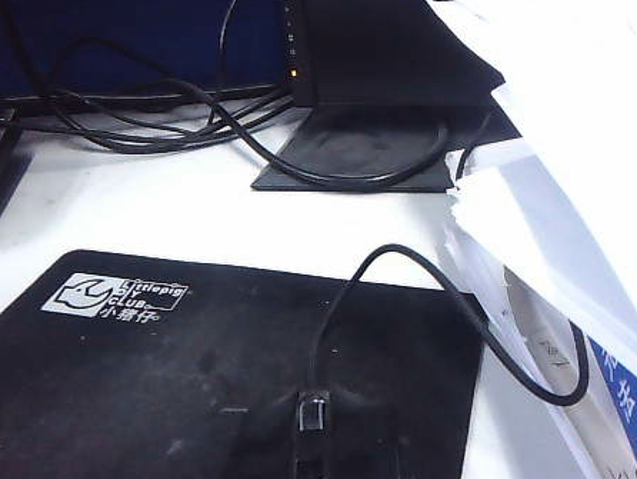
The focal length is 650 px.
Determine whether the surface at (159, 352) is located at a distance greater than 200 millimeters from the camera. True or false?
True.
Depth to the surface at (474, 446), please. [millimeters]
About 256 millimeters.
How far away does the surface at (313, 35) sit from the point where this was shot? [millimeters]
About 435 millimeters.
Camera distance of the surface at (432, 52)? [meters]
About 0.420 meters.
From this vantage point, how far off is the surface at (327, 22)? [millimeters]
About 427 millimeters.
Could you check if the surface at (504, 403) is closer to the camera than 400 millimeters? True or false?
True.
